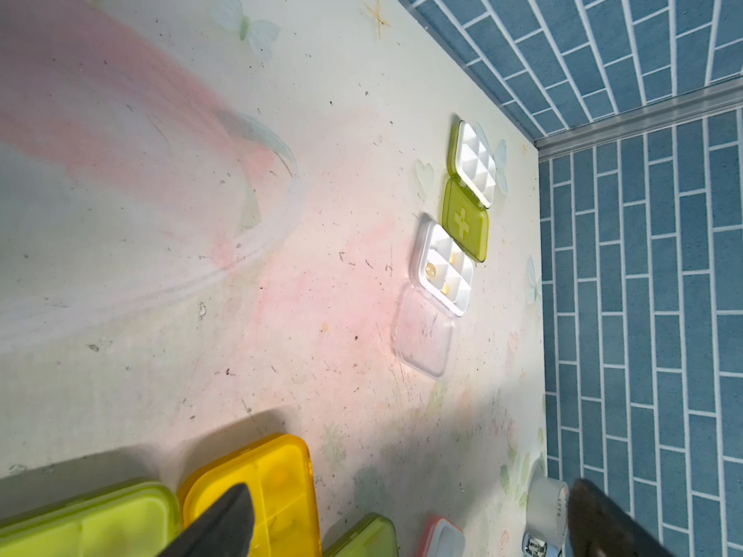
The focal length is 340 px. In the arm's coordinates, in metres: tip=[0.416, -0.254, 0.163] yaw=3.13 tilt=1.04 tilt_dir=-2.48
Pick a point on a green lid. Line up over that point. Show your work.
Green lid: at (361, 553)
Going straight down, the gripper lands at: (187, 410)
Error right in the image ≈ 0.115 m
Error up in the image ≈ -0.116 m
Image right, in the arm's axes = (cos(yaw), sin(yaw)) = (cos(3.13), sin(3.13)) = (-1.000, 0.012)
Image up, in the arm's axes = (-sin(yaw), cos(yaw)) = (-0.012, -1.000)
Move = error right * image right + error up * image up = 0.115 * (-1.000, 0.012) + (-0.116) * (-0.012, -1.000) = (-0.114, 0.117) m
Goal = tip + move = (0.416, -0.254) + (-0.114, 0.117) = (0.302, -0.137) m
Length of the move = sqrt((-0.114)^2 + 0.117^2) = 0.163 m
Lined up before moving (within 0.02 m)? 0.163 >= 0.02, so no
